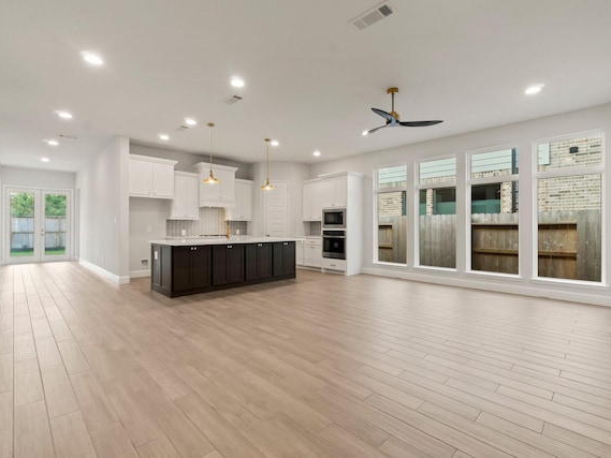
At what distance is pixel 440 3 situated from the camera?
261 cm

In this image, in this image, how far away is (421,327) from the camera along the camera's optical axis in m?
3.72

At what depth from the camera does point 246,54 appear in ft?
11.2

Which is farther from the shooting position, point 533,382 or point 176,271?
point 176,271

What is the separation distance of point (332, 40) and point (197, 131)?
3.94 metres

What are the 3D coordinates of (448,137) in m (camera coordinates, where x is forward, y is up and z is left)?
(6.52, 1.93, -3.02)

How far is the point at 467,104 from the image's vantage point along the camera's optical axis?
15.7 feet

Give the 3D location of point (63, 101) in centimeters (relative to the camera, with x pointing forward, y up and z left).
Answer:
(475, 191, 360)

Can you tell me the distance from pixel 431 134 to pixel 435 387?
17.5 ft

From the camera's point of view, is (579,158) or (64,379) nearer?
(64,379)

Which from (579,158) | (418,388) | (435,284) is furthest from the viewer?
(435,284)

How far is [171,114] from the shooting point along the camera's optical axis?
5291 mm

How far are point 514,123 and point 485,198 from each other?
1446 mm

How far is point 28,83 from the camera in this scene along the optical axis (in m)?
4.16

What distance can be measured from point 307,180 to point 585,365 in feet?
23.9

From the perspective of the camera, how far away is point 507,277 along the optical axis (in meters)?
5.74

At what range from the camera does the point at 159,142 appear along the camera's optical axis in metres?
7.06

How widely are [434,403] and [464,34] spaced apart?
3.31m

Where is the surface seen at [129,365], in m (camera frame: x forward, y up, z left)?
(2.73, -1.17, 1.51)

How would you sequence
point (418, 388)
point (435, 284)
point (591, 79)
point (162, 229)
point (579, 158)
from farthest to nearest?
point (162, 229) > point (435, 284) > point (579, 158) > point (591, 79) > point (418, 388)

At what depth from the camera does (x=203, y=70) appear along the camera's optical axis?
3.80 m

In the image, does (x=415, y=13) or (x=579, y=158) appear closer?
(x=415, y=13)

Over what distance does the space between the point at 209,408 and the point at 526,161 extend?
6202 mm
